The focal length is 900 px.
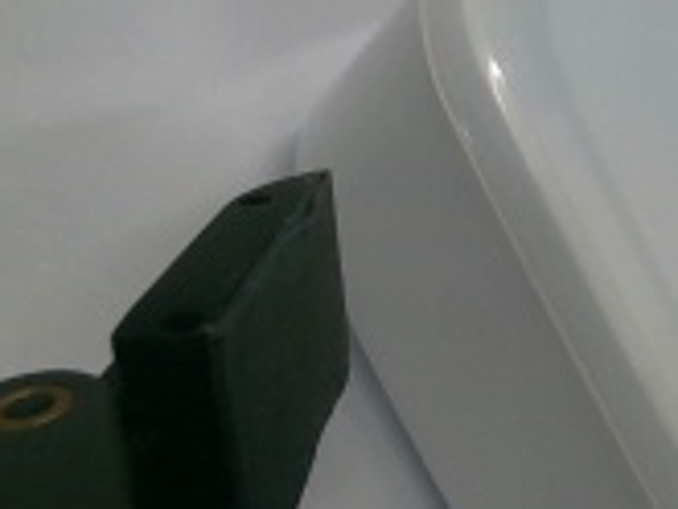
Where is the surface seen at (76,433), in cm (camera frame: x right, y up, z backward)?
(-1.9, -1.4, -7.3)

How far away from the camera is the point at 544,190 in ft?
0.358

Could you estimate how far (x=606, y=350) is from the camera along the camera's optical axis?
110 mm

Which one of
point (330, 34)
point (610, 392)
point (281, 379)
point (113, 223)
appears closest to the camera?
point (281, 379)

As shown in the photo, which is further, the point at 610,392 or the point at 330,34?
the point at 330,34

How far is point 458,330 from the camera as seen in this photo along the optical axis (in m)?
0.133

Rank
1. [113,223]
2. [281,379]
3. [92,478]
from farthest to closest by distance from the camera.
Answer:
[113,223] > [281,379] > [92,478]

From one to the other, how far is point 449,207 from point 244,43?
0.069 metres

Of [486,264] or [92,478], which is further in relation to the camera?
[486,264]

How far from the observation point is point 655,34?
0.418 ft

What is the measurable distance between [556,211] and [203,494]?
5.4cm

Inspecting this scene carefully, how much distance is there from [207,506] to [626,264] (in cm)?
5.9

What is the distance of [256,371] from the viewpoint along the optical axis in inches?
3.29

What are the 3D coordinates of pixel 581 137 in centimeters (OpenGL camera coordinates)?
(3.1, 1.5, -11.2)

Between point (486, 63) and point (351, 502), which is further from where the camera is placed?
point (351, 502)

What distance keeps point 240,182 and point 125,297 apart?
29 mm

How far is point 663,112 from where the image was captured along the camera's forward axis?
122 mm

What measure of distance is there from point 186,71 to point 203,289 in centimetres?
9.2

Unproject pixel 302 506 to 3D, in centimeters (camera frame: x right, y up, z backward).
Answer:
(-0.5, -4.1, -14.8)

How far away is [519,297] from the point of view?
119mm

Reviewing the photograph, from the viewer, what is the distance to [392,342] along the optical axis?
148 mm

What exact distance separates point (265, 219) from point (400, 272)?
0.147 ft

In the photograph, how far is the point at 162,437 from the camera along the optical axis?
8.0cm
